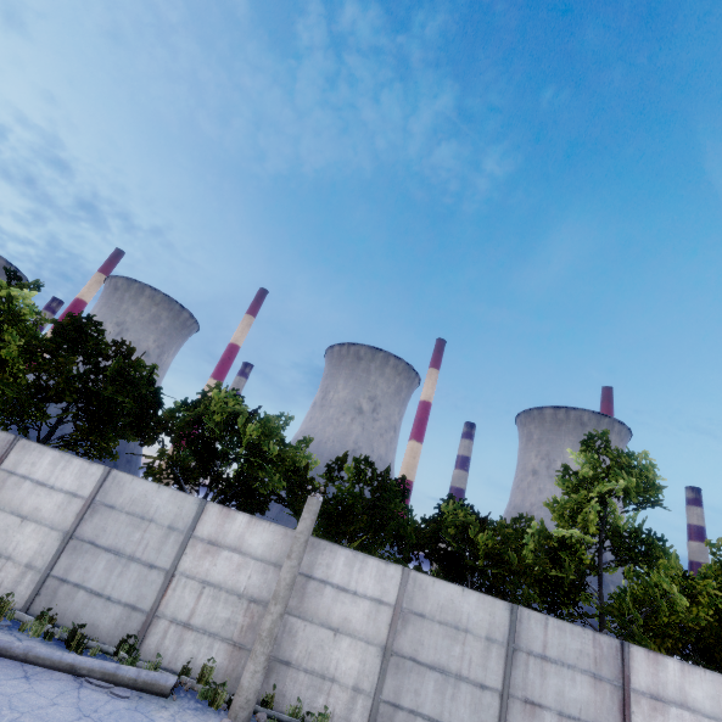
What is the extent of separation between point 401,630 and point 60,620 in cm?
846

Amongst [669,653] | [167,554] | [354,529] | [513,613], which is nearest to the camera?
[513,613]

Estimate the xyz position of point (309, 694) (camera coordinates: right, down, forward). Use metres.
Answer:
(-1.18, 7.85, 9.28)

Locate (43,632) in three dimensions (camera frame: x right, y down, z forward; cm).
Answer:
(-743, 639, 946)

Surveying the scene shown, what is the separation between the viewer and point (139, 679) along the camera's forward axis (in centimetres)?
818

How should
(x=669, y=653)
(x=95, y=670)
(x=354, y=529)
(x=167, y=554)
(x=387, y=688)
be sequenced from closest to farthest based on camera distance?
1. (x=95, y=670)
2. (x=387, y=688)
3. (x=167, y=554)
4. (x=354, y=529)
5. (x=669, y=653)

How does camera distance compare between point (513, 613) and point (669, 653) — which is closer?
point (513, 613)

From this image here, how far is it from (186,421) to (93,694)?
953cm

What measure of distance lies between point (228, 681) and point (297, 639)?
1.76m

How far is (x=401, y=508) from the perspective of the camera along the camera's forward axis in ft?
52.5

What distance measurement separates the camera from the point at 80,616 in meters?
10.00

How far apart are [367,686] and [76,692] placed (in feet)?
19.6

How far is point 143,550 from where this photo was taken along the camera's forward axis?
419 inches

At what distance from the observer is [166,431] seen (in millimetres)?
17504

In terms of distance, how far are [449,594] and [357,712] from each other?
3326 mm

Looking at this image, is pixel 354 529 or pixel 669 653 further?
pixel 669 653

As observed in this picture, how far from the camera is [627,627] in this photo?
11.3 m

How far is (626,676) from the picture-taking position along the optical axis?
9.48 m

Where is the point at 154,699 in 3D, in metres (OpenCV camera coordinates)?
(-4.18, 6.88, 8.12)

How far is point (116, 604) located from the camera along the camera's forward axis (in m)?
10.1

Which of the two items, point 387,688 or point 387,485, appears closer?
point 387,688

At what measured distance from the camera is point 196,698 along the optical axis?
8696 millimetres

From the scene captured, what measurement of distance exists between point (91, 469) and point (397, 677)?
9943mm
